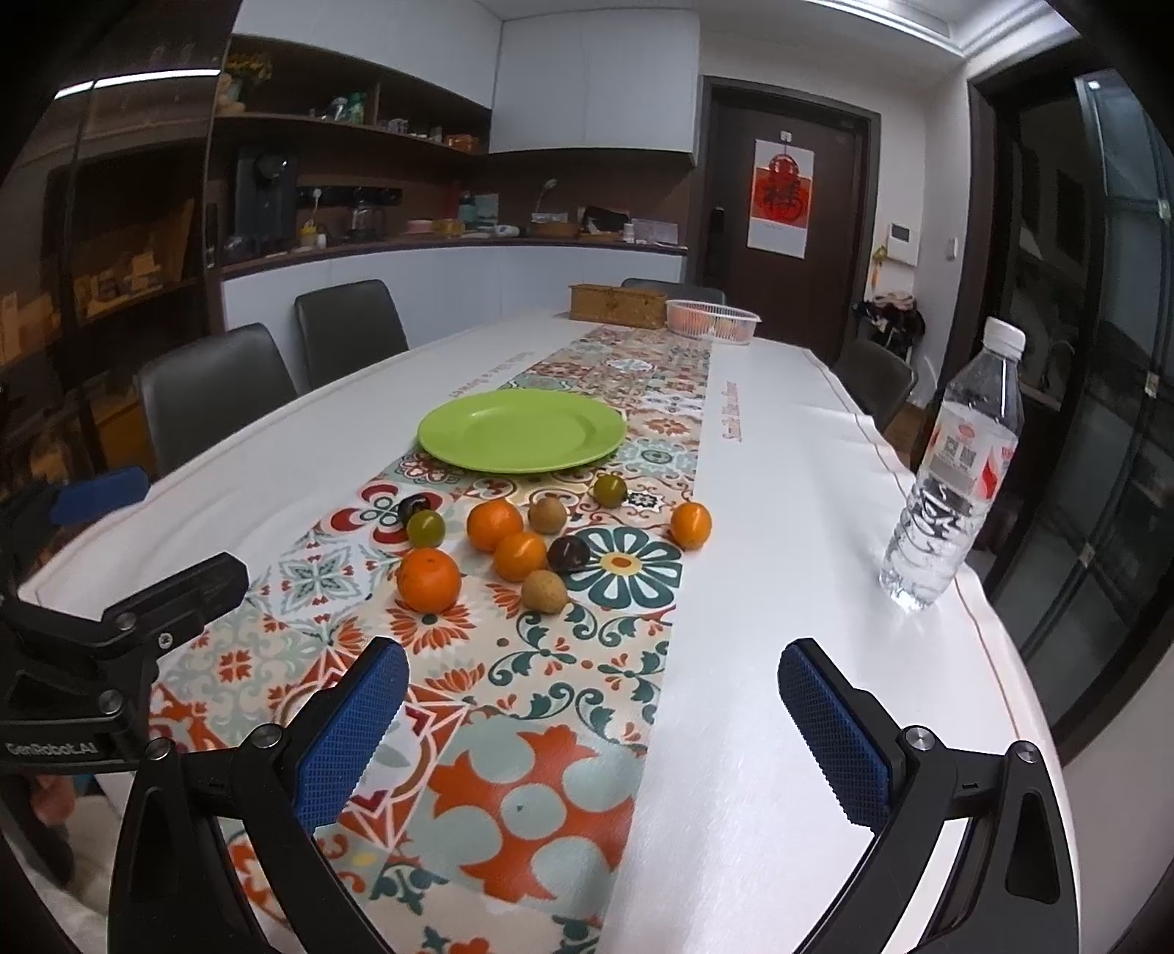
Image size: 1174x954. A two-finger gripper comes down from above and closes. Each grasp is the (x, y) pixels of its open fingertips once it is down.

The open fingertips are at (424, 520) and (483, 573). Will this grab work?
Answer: No

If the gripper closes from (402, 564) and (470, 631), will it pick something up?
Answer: Yes

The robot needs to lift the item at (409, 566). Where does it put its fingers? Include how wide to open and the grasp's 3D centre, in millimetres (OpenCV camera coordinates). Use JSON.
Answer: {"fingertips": [[385, 605], [478, 586]], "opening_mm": 61, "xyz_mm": [-101, 56, 266]}

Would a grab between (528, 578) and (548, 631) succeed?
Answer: No

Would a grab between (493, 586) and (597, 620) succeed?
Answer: Yes

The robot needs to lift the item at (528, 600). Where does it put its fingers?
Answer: [[499, 589], [591, 615]]

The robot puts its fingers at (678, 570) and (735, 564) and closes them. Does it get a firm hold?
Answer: No

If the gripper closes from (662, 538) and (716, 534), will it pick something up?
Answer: Yes

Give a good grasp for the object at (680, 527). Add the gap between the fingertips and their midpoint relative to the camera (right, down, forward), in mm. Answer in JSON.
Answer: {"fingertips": [[655, 528], [721, 542]], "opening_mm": 52, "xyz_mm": [73, 23, 342]}

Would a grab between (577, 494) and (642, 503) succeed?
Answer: Yes

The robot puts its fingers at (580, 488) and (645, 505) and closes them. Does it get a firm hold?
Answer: Yes

